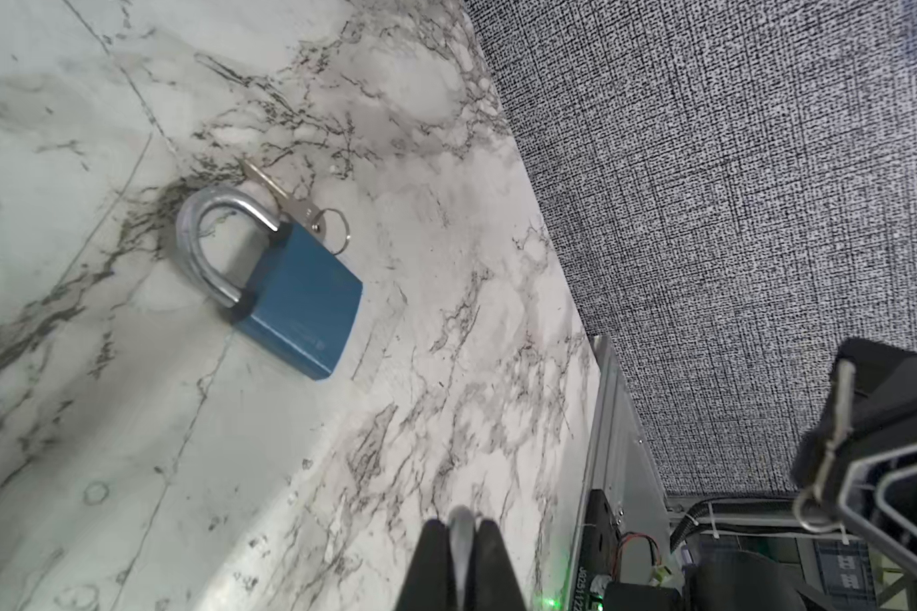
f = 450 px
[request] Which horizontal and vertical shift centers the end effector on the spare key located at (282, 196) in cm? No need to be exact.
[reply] I'd say 7 cm to the left and 4 cm up.
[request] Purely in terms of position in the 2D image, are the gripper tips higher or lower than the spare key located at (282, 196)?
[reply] The gripper tips are lower in the 2D image.
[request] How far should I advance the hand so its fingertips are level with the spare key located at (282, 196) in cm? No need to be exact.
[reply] Around 12 cm forward.
